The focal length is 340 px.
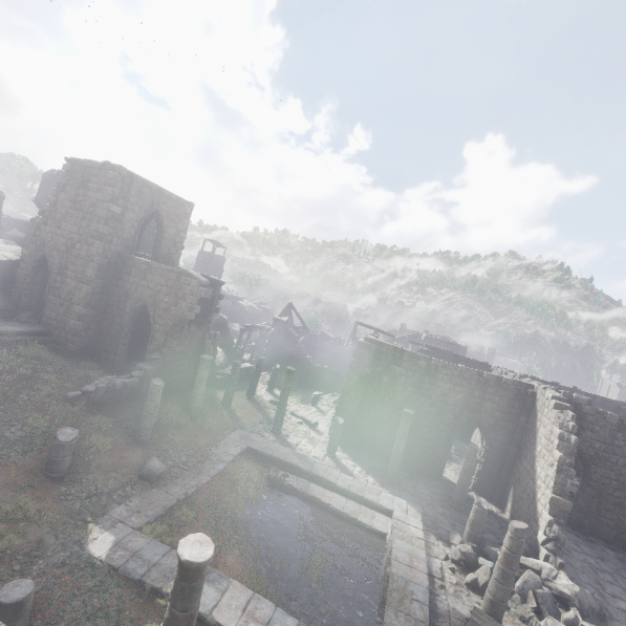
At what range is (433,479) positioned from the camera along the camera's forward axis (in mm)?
19734

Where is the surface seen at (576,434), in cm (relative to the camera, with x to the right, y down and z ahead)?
(1436, 665, 1808)

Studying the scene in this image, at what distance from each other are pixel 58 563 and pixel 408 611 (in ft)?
31.4

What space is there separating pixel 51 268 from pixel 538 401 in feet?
91.8

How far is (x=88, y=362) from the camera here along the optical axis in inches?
716

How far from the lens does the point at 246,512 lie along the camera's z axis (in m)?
12.9

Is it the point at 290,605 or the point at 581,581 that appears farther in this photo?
the point at 581,581

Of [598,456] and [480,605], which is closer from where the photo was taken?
[480,605]

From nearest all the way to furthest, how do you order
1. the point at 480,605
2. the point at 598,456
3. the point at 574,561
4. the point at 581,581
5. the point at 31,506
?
1. the point at 31,506
2. the point at 480,605
3. the point at 581,581
4. the point at 574,561
5. the point at 598,456

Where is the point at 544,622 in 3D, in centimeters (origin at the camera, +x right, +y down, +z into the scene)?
(733, 977, 1055)

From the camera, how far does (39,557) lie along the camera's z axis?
8.60m

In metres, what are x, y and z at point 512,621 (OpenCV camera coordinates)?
(6.47, 10.00, 10.85)

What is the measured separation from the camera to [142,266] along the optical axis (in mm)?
18702

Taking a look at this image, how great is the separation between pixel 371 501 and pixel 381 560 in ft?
9.12

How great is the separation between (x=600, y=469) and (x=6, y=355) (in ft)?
97.8

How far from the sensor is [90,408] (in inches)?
567

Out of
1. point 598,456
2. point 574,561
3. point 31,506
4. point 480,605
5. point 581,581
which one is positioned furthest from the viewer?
point 598,456

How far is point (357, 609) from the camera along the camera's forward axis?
33.1 feet

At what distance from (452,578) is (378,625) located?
12.7 ft

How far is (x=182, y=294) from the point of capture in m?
17.7

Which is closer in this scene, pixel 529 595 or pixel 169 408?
pixel 529 595

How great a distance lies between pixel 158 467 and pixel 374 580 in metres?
8.60

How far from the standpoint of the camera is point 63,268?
19.1 m
